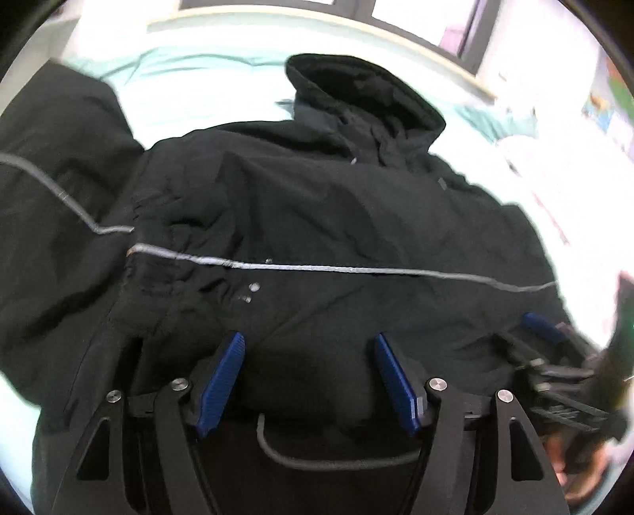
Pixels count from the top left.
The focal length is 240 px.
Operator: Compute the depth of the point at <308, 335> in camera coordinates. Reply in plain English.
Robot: From where the picture was taken, the point at <308, 335> is about 11.8 cm away.
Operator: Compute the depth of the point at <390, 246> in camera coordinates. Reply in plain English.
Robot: From where the picture was taken, the point at <390, 246> is about 14.8 cm away.
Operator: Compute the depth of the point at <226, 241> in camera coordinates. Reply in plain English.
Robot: From where the picture was taken, the point at <226, 241> is about 13.8 cm away.
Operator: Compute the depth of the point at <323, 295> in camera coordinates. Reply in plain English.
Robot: From where the picture was taken, the point at <323, 295> is about 13.0 cm away.
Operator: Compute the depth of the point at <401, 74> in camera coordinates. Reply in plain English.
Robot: From where the picture was taken, the point at <401, 74> is about 58.7 cm away.
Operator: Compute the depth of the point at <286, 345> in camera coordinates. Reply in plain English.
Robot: From where the picture was taken, the point at <286, 345> is about 11.5 cm away.
